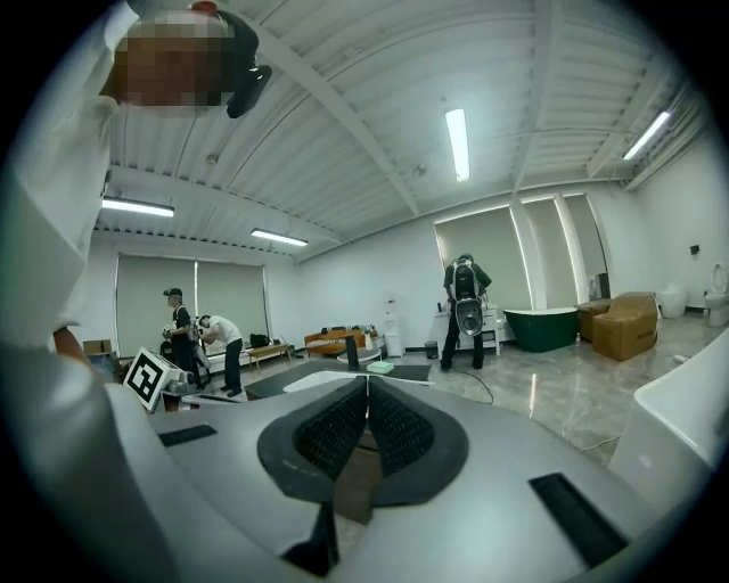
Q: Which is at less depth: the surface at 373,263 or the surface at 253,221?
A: surface at 253,221
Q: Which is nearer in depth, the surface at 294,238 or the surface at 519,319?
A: surface at 519,319
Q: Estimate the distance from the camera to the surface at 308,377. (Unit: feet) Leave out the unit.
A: 2.8
